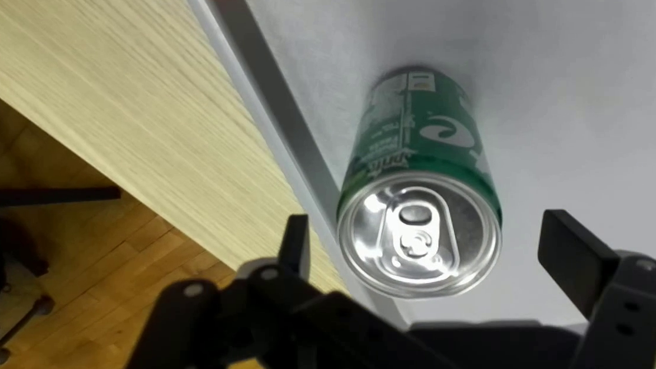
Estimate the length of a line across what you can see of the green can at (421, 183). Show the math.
Real size ≈ 4.9 cm
Edge pixels: (344, 183), (492, 183)
Apparent size = 492 - 344 = 148 px
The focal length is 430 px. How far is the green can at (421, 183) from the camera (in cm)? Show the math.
Depth = focal length × real size / apparent size = 430 × 4.9 / 148 = 14.2 cm
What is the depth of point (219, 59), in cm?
21.5
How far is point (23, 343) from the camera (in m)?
1.767
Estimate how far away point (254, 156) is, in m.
0.261
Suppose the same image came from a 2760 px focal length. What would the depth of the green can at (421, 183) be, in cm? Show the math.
Depth = focal length × real size / apparent size = 2760 × 4.9 / 148 = 91.4 cm
